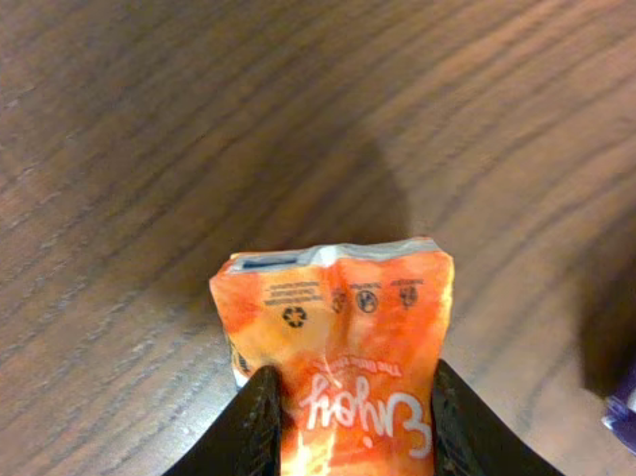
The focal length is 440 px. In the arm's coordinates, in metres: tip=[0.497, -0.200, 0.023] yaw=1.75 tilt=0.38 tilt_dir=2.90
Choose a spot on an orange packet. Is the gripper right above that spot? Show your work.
Orange packet: pixel (334, 310)
Spot straight below the gripper: (342, 401)
Gap right in the image: about -0.003 m
Gap up in the image: about 0.023 m
Image right, in the arm's axes = (cos(yaw), sin(yaw)) = (cos(1.75), sin(1.75)) = (-0.178, 0.984)
Image up, in the arm's axes = (-sin(yaw), cos(yaw)) = (-0.984, -0.178)
Move = gap right * image right + gap up * image up = -0.003 * (-0.178, 0.984) + 0.023 * (-0.984, -0.178) = (-0.022, -0.007) m
Target = tip + move = (0.497, -0.200) + (-0.022, -0.007) = (0.475, -0.207) m
Distance to move = sqrt((-0.022)^2 + (-0.007)^2) = 0.023 m
Lined up (within 0.02 m)? 0.023 >= 0.02, so no
